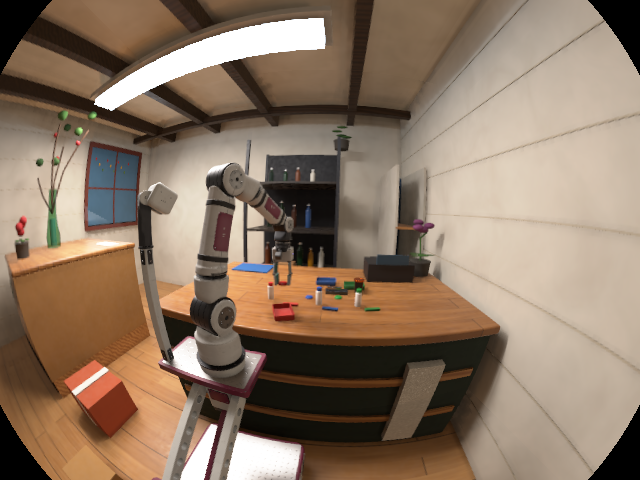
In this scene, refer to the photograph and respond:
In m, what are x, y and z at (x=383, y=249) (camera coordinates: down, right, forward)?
(0.112, 0.749, 2.483)

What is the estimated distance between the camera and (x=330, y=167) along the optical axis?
2.803 meters

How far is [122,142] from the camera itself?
91.76 inches

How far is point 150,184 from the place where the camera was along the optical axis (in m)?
3.165

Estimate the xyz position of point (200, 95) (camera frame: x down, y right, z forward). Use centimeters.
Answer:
(-177.3, -146.6, 196.3)

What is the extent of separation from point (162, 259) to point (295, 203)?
280.4 cm

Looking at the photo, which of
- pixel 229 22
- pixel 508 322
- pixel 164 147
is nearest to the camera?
pixel 508 322

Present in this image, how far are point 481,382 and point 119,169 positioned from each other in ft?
16.266

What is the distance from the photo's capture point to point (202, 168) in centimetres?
304.5

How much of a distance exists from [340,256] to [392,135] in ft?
6.297

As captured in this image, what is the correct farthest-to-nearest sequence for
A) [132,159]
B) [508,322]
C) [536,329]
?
[132,159], [508,322], [536,329]

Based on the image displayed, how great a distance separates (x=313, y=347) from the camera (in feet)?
2.712

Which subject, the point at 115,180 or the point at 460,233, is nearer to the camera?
the point at 460,233

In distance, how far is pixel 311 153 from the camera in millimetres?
2893

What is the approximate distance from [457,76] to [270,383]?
7.585ft

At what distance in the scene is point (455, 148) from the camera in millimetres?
1326

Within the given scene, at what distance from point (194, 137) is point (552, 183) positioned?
425.2 cm

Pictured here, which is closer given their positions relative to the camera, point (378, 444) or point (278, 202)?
point (378, 444)

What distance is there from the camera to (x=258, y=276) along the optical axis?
1.499 metres

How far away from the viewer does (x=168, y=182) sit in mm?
3126

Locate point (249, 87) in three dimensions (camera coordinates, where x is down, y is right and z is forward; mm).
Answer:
(-1534, -709, 1727)

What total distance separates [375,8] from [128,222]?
4374mm

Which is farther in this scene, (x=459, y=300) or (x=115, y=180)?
(x=115, y=180)
